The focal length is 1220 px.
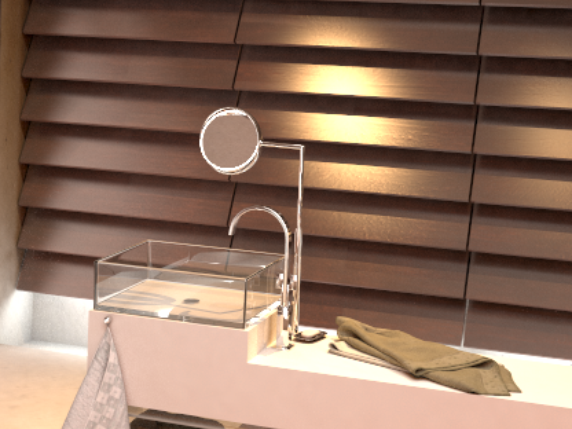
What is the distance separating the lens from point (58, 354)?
16.9ft

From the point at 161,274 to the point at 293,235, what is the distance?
2066 mm

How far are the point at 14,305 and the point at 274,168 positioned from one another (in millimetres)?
1366

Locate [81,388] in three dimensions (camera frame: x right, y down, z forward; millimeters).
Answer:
(-509, 431, 3061)

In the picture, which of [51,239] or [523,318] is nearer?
[523,318]

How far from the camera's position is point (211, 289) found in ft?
9.84

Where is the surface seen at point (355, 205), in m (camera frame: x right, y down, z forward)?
(0.28, -0.04, 4.95)

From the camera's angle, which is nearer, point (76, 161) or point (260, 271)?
point (260, 271)

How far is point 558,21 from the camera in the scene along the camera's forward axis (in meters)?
4.63

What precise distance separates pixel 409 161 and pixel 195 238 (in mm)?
971

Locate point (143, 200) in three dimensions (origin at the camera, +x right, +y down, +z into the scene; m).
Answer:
(-0.61, -0.06, 5.19)

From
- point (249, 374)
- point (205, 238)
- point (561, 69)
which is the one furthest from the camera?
point (205, 238)

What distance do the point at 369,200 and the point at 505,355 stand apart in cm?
82

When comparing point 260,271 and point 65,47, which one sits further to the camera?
point 65,47

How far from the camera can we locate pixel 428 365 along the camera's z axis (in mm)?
2962

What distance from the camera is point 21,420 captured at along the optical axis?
4.32m

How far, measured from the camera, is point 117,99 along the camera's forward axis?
5.18 m

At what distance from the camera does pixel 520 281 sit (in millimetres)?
4781

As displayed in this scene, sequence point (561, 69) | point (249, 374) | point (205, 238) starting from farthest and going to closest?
point (205, 238)
point (561, 69)
point (249, 374)

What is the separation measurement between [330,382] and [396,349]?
223 mm

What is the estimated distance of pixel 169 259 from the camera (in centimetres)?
338

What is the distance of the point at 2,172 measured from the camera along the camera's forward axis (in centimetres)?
518

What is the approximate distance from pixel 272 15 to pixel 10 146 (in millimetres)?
1286
